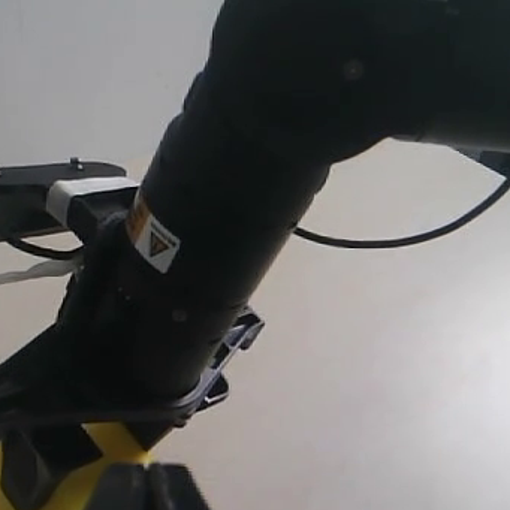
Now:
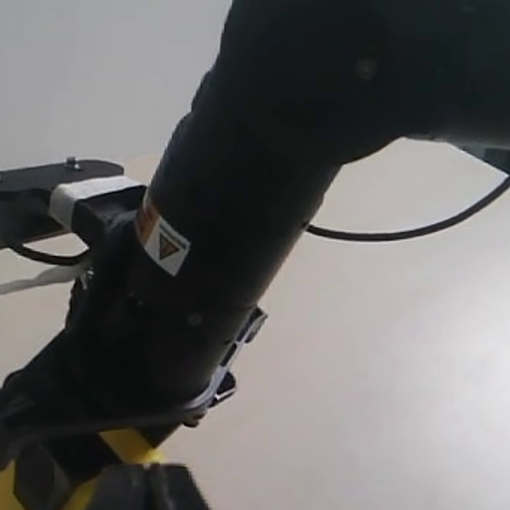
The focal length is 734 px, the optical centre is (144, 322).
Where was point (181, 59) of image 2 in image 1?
[180, 60]
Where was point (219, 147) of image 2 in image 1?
[214, 148]
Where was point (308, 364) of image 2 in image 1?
[305, 366]
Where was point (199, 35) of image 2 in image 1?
[198, 36]
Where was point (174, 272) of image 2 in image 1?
[163, 270]
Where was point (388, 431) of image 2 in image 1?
[384, 433]
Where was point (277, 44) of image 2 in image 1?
[272, 46]
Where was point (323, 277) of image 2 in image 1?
[321, 279]
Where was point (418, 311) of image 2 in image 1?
[414, 314]
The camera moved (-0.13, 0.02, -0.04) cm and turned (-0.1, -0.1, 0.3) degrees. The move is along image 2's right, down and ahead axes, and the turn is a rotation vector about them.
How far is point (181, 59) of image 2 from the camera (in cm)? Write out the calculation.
In image 1: (180, 60)
Lens distortion: small
With the camera's turn undone = (180, 60) rotated by (0.1, 0.1, -0.3) degrees = (180, 58)
Disparity in x = 180 - 181 = -1 px, too small to triangulate
Estimated depth ~ 81.8 cm
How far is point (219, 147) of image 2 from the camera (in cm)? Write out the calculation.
In image 1: (214, 148)
Lens distortion: small
With the camera's turn undone = (214, 148) rotated by (0.1, 0.1, -0.3) degrees = (214, 146)
Disparity in x = 214 - 219 = -5 px, too small to triangulate
Estimated depth ~ 24.8 cm
